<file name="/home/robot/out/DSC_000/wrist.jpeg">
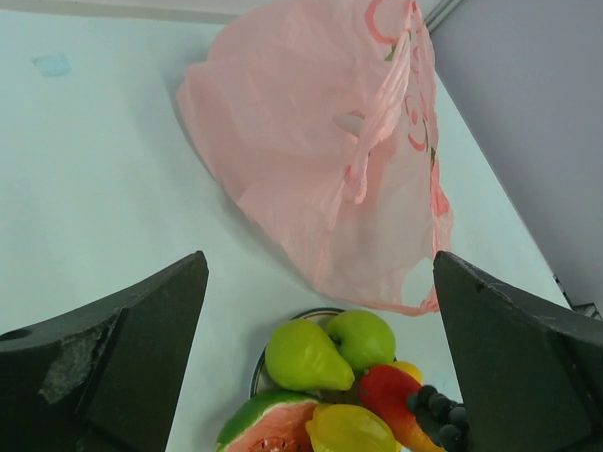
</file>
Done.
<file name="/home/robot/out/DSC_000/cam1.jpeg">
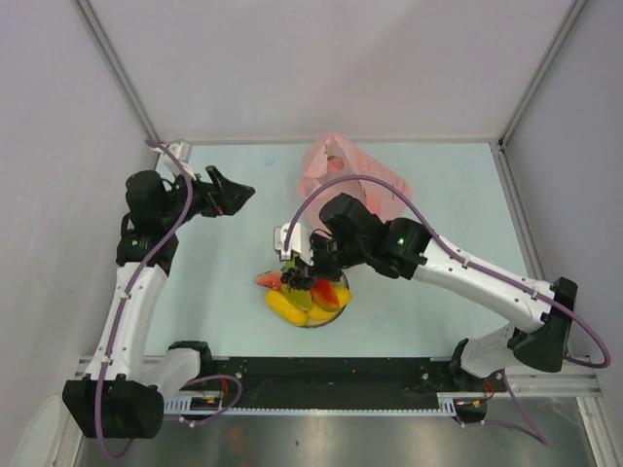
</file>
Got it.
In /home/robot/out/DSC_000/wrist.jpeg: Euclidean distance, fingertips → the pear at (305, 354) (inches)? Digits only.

9.8

